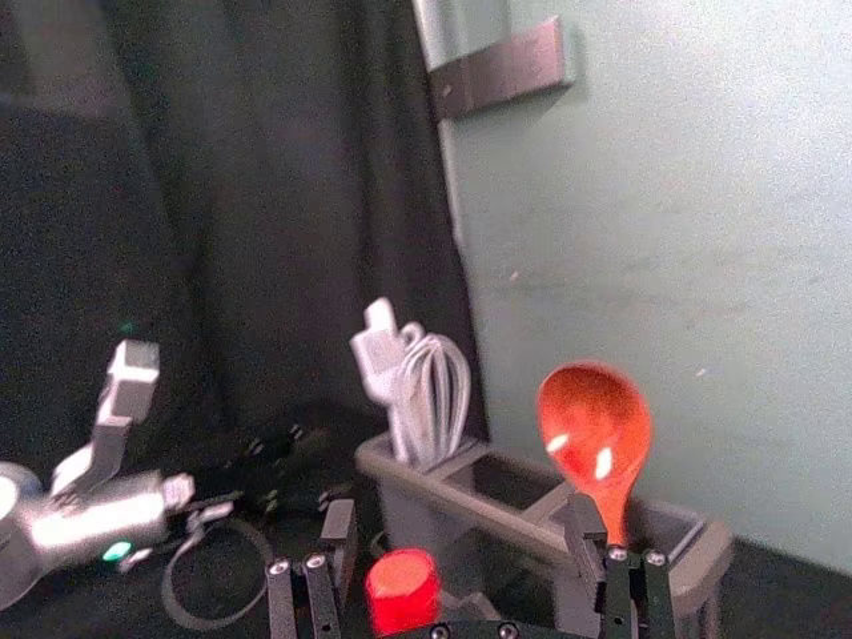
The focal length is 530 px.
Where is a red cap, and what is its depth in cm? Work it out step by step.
Pixel: (404, 585)
Edge pixels: (368, 597), (438, 582)
Size in pixels = sqrt((438 - 368)**2 + (597 - 582)**2) = 72 px
True size ~ 3.1 cm
Depth = focal length * true size / size in pixels = 530 * 3.1 / 72 = 22.8 cm
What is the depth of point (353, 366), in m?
1.000
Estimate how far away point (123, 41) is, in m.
0.709
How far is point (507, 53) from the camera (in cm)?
79.4
